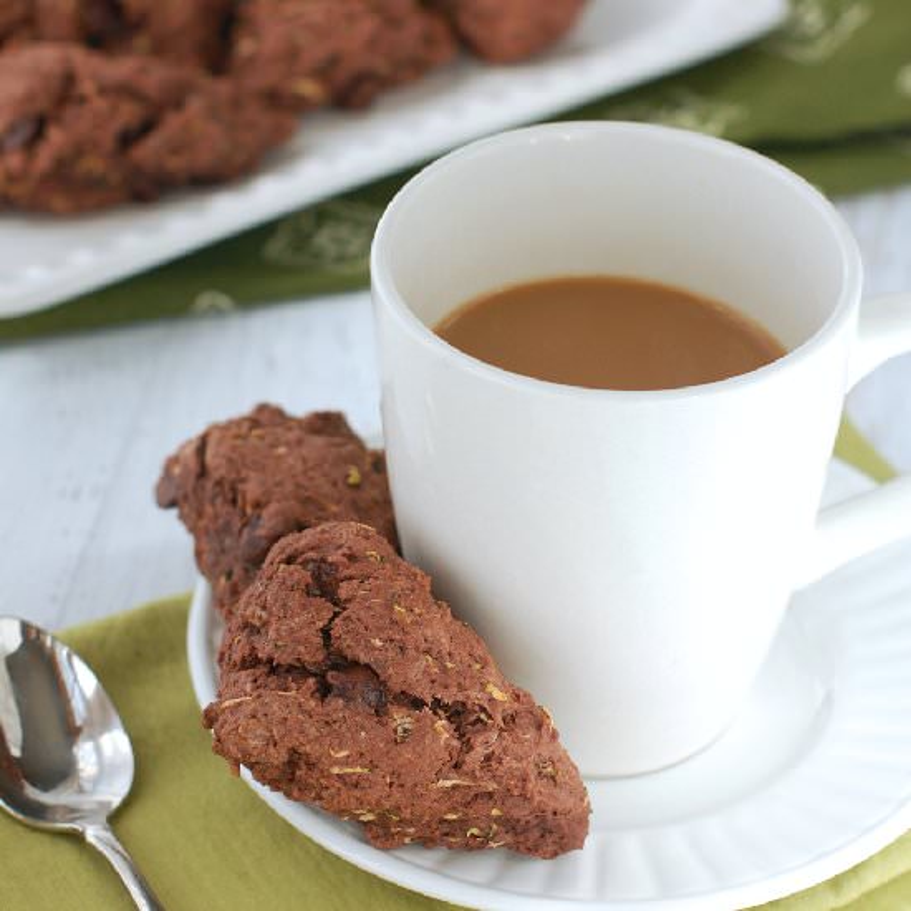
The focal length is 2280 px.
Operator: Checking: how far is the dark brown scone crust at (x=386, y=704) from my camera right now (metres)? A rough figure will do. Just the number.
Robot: 0.39
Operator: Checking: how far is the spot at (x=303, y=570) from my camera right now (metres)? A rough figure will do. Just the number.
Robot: 0.41
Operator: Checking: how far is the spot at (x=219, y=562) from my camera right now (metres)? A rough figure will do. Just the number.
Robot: 0.44
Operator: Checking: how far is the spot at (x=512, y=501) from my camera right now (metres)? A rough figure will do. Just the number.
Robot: 0.40
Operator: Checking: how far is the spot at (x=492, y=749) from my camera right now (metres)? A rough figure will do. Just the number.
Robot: 0.39
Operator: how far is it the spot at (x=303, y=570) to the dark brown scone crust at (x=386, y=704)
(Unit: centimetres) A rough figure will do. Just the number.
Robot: 3
